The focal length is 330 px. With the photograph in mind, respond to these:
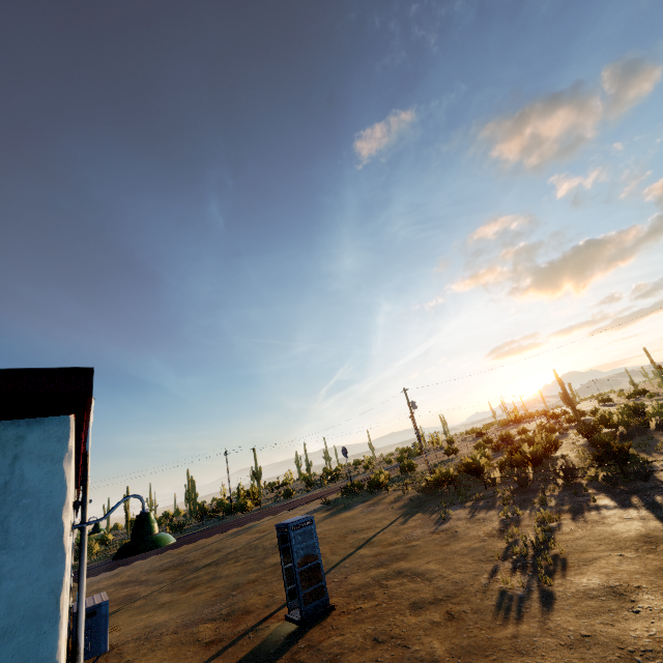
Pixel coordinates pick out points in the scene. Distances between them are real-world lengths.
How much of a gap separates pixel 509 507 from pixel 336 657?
12.7m

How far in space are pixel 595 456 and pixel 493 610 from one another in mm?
17257

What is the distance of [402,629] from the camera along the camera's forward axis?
8.36 metres

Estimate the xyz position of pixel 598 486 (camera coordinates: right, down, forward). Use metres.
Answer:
(13.35, 7.75, 16.59)

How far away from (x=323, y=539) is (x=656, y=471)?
17.7m

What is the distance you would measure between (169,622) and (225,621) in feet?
9.98

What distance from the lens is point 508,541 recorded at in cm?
1223

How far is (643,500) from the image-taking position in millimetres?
12992

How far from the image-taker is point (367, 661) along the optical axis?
24.5 ft

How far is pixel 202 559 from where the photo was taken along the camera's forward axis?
22156 millimetres

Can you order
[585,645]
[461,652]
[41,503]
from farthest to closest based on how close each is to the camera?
[461,652] > [585,645] > [41,503]

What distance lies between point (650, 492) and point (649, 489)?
29.1 inches

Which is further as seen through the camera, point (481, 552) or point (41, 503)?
point (481, 552)

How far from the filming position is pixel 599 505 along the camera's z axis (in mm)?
13781

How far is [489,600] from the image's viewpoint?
8703mm

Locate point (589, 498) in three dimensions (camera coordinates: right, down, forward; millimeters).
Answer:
(11707, 7578, 15016)

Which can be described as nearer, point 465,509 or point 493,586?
point 493,586

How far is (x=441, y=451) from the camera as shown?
65500mm

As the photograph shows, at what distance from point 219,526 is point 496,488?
29.2 metres

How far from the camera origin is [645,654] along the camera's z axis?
5.74 metres

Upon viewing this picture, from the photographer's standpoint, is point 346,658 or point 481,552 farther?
point 481,552

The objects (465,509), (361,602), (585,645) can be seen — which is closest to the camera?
(585,645)

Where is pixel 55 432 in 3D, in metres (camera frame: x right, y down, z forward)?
(-1.54, 0.56, 1.85)
